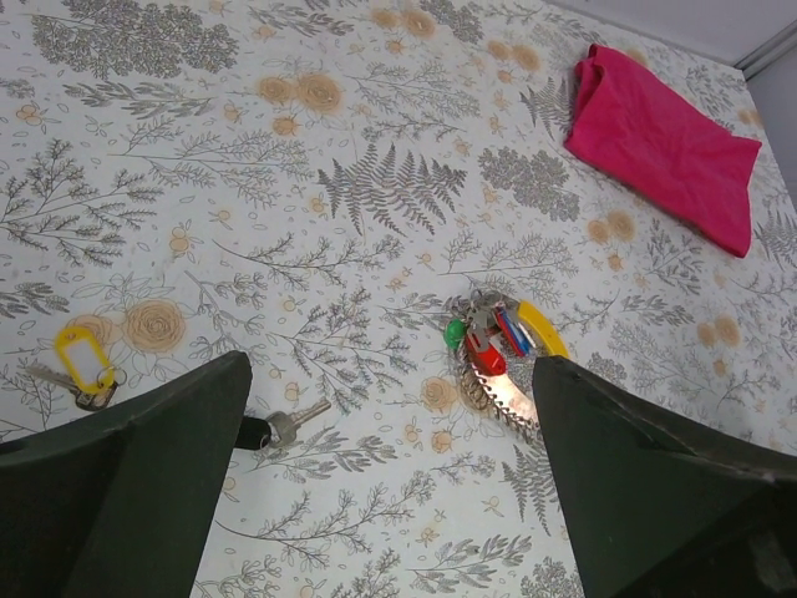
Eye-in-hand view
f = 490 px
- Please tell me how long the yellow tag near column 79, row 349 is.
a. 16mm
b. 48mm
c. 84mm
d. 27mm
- b. 48mm
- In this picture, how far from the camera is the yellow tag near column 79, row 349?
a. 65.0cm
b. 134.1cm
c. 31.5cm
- c. 31.5cm
